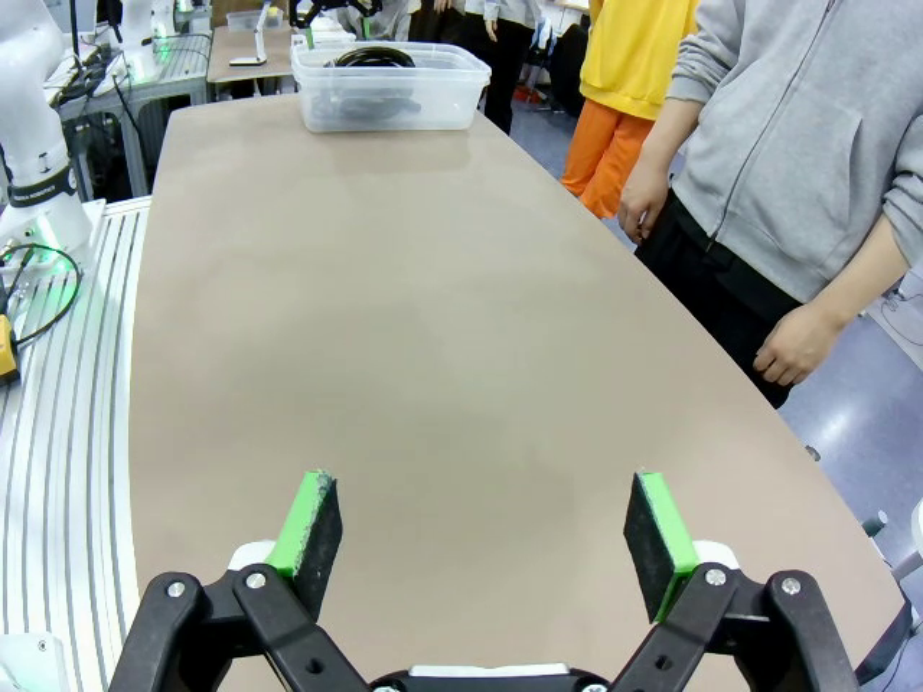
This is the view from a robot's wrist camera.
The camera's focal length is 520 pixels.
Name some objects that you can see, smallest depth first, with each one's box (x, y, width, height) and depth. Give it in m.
- coiled black cable: [313, 46, 107, 84], 0.764 m
- clear plastic bin: [291, 36, 199, 97], 0.780 m
- clear plastic bin: [226, 7, 58, 25], 1.993 m

